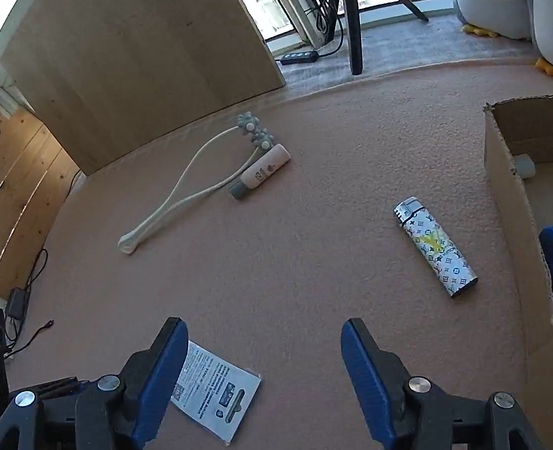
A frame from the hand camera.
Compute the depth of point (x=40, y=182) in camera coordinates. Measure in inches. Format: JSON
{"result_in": 24.2}

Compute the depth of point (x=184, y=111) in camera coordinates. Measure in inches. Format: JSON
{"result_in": 19.2}

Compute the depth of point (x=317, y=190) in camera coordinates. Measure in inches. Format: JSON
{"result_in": 10.9}

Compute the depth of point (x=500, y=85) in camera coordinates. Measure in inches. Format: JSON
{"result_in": 9.5}

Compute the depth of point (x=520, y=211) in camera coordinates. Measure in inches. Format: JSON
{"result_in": 5.1}

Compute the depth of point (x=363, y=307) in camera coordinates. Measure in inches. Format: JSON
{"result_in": 7.8}

